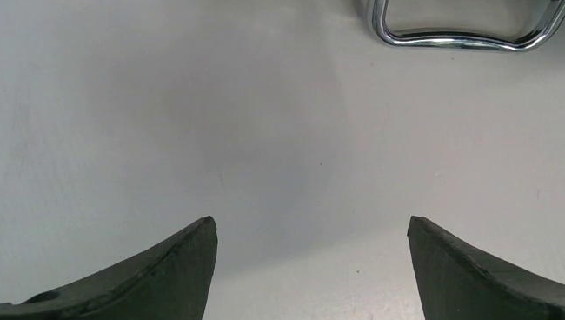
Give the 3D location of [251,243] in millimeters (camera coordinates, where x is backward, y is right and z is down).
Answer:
(-199, -16, 45)

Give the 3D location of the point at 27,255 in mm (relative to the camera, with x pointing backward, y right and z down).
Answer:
(-193, -126, 47)

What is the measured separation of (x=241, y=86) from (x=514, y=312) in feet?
0.560

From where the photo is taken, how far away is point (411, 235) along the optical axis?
0.142 metres

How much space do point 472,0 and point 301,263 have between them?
0.612 ft

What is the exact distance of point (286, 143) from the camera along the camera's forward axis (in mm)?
206

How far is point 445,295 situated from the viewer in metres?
0.102

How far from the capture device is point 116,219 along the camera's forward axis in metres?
0.197

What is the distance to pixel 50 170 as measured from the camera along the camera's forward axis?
19.8 cm

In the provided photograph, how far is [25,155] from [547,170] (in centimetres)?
29.0

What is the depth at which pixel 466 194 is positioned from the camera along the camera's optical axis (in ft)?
0.685

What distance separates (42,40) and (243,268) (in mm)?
156

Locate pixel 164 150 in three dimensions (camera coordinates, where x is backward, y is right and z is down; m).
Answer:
(-0.202, -0.061, -0.005)

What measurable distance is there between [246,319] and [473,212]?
14.2cm

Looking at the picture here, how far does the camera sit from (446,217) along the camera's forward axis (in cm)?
20.7

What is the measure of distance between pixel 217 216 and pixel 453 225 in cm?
13.3

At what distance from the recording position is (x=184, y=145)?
0.203 metres

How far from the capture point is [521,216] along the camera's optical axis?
0.687 feet
